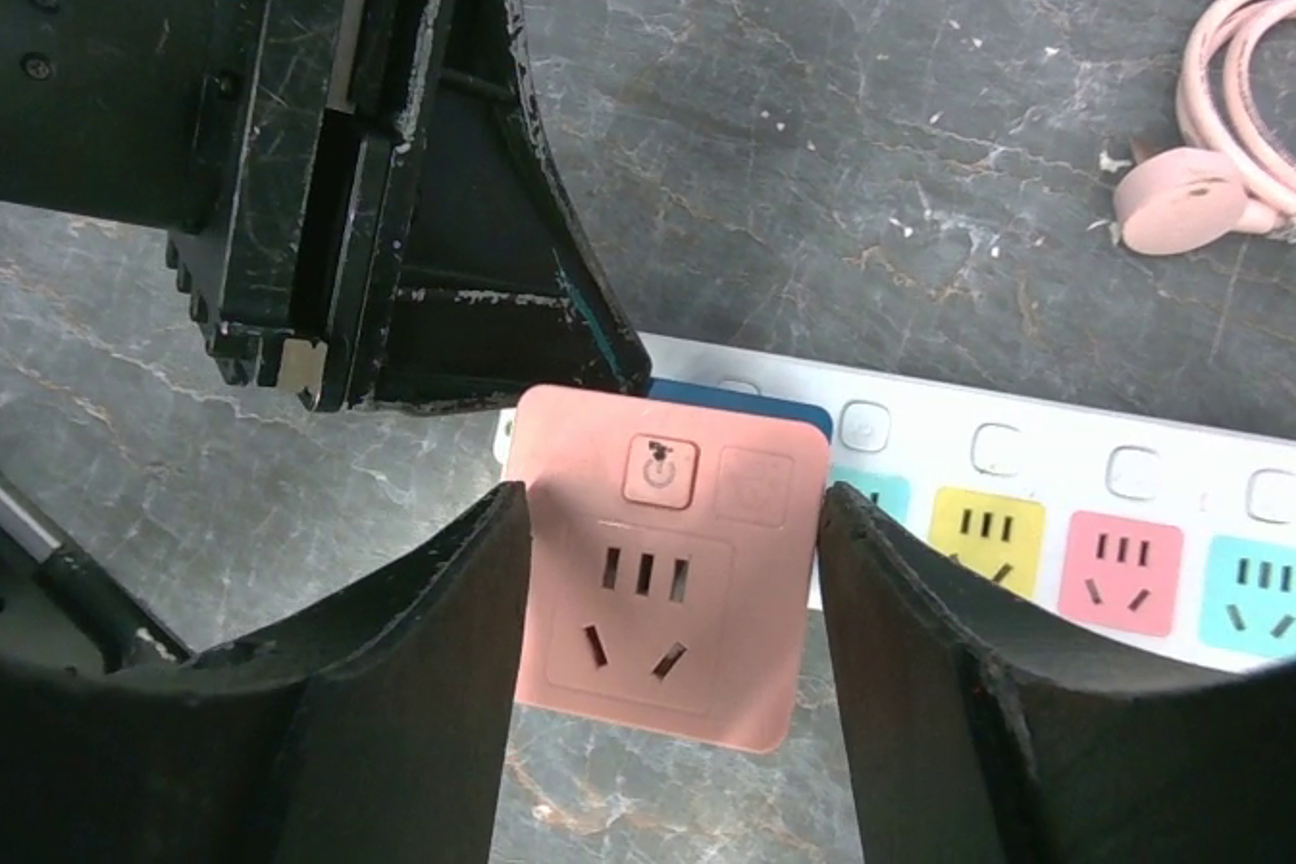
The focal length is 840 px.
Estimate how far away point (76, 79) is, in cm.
12.0
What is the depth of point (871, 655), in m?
0.106
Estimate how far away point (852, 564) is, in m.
0.117
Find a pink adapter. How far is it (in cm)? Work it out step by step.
Location: (673, 487)
Endpoints: (629, 723), (677, 404)
Size in pixels = √((677 − 629)² + (723 − 404)²) = 323 px
Real size ≈ 5.8 cm
Depth = focal length × real size ÷ size in pixels = 840 × 5.8 ÷ 323 = 15.1 cm
